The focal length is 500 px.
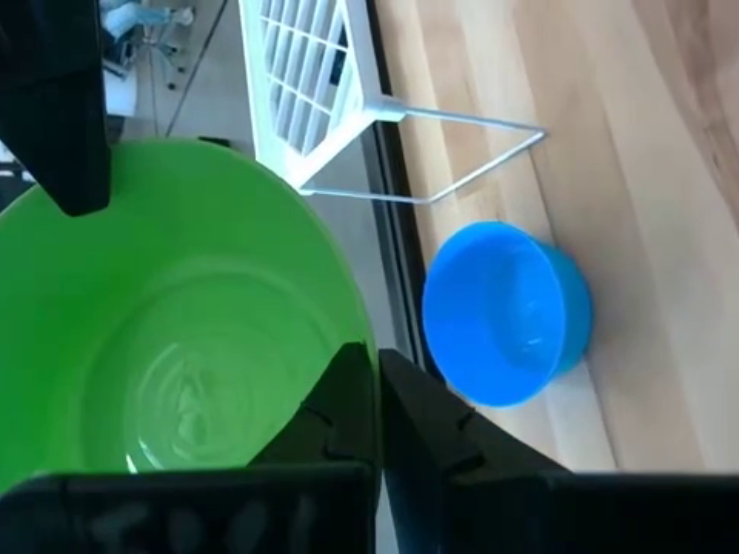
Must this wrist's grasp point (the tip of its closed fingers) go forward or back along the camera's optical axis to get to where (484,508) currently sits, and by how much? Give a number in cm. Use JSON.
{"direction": "back", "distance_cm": 5.9}

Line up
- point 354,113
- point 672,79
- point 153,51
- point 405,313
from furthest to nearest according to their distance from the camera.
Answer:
point 153,51 → point 405,313 → point 672,79 → point 354,113

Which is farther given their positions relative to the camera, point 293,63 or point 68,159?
point 293,63

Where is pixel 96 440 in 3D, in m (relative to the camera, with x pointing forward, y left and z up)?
(0.140, 0.080, -0.048)

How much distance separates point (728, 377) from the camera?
258mm

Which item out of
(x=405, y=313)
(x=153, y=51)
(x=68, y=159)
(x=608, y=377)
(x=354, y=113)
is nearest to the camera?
(x=68, y=159)

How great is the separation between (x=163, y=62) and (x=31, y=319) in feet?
17.337

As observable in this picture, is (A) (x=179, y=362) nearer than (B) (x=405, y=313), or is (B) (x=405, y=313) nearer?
(A) (x=179, y=362)

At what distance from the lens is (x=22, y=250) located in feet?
0.411

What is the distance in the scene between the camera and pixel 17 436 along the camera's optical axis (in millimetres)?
130

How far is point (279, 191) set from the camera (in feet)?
0.376

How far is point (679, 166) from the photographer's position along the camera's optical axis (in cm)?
27.4

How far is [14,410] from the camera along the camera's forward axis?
13.1 centimetres

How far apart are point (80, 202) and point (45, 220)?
1.3 centimetres

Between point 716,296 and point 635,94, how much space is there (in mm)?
120

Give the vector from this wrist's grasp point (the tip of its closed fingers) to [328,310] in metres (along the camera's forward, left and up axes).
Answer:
(0.013, 0.012, 0.012)

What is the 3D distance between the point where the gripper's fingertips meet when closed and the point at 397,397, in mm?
28

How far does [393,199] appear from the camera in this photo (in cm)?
41.6

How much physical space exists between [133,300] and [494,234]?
0.250m

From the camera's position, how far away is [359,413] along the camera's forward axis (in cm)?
7.4

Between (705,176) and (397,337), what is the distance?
0.855ft

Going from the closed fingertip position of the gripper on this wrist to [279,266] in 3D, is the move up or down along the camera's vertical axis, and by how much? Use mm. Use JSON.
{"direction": "up", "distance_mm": 23}

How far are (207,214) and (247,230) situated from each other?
0.012m

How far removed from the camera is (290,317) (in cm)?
13.3

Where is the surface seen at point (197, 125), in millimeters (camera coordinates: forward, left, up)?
(3908, 1379, 1215)

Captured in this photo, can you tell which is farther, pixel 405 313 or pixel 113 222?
pixel 405 313

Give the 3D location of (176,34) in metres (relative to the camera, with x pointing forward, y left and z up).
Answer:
(4.240, 1.691, 2.120)
